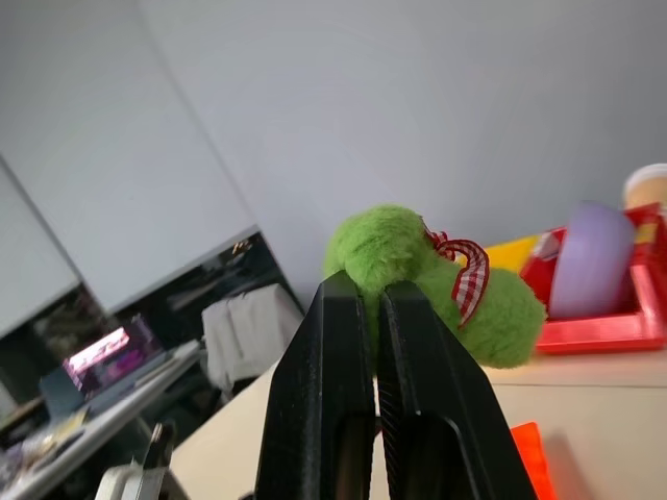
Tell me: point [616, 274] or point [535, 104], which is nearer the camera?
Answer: point [616, 274]
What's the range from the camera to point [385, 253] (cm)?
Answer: 9.3
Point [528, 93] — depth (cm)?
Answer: 82.4
